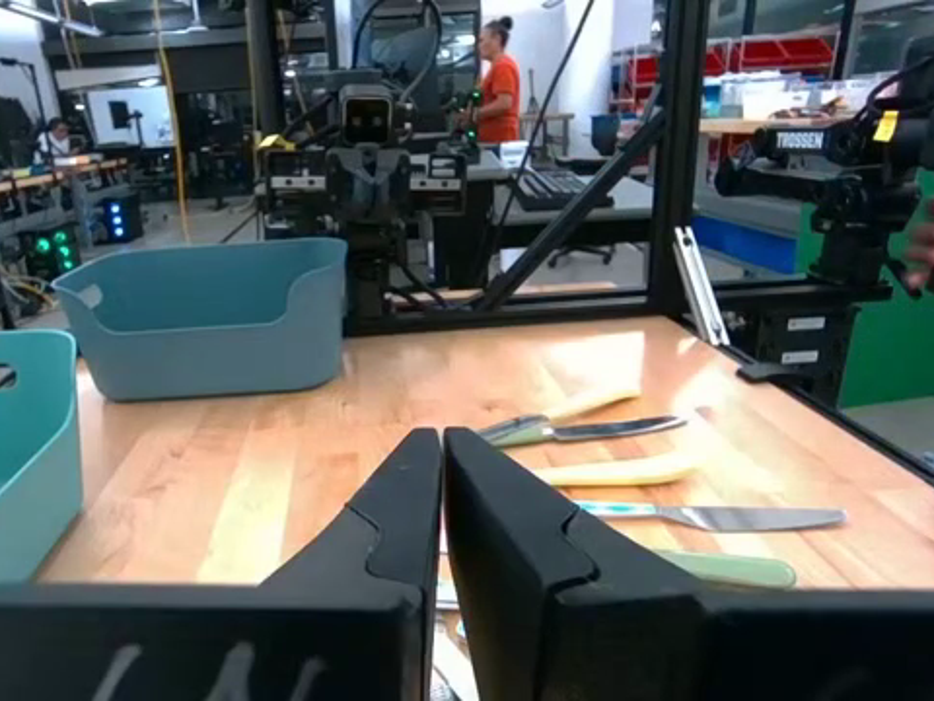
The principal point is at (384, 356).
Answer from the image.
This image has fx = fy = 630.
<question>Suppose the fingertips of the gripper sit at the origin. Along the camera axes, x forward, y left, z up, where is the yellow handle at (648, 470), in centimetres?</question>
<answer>(33.5, -17.7, -6.1)</answer>
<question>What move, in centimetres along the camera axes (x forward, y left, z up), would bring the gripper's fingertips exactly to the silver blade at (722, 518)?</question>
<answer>(28.6, -20.4, -8.3)</answer>
